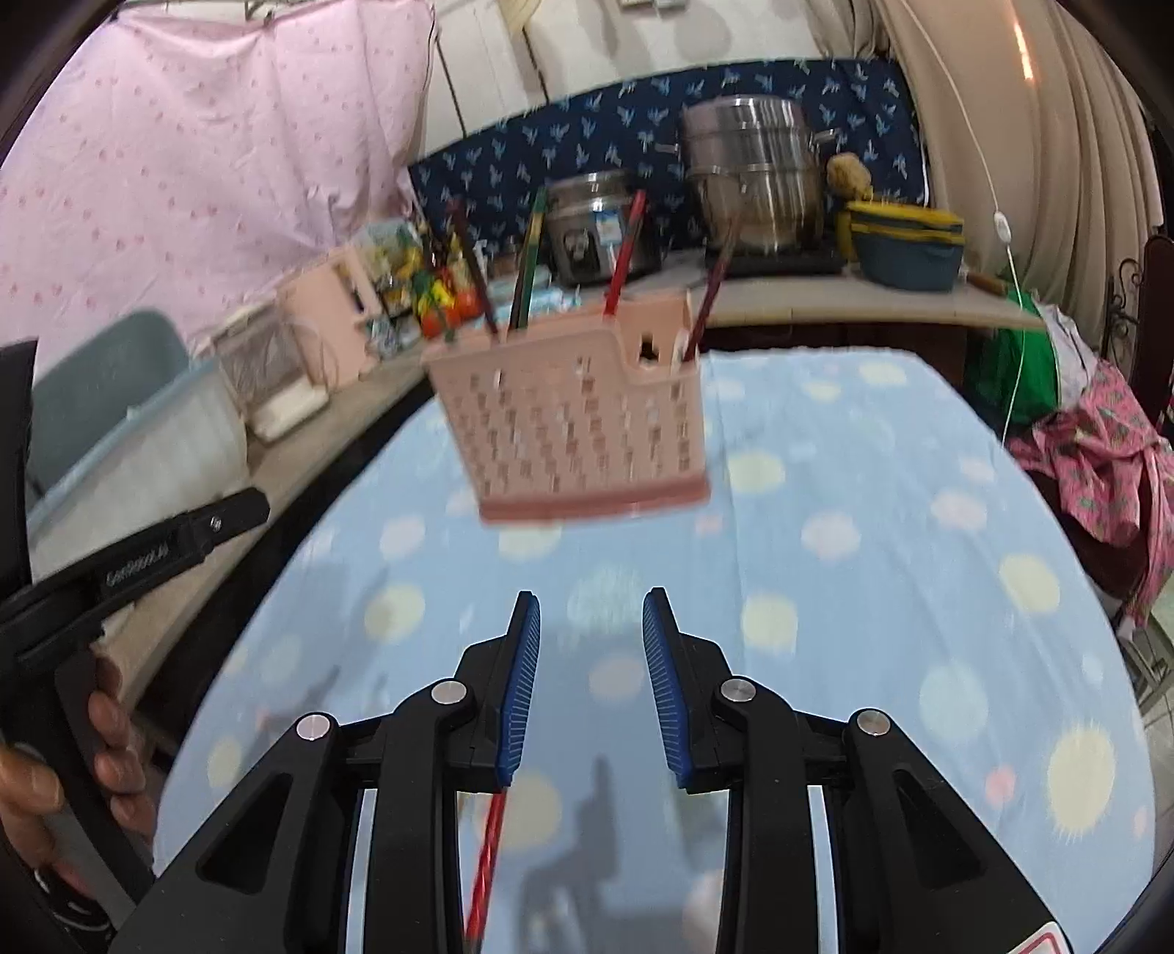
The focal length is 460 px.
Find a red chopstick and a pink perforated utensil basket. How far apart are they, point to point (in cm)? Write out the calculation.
Red chopstick: pixel (613, 303), depth ≈ 30.6 cm
Pink perforated utensil basket: pixel (564, 425), depth ≈ 30.9 cm
Gap across the image ≈ 9.6 cm
Depth gap = 30.9 - 30.6 = 0.3 cm
Total distance = √(gap across the image² + depth gap²) = √(9.6² + 0.3²) = 9.6 cm
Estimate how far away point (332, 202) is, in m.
0.87
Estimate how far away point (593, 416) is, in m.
0.30
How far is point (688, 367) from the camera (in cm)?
28.5
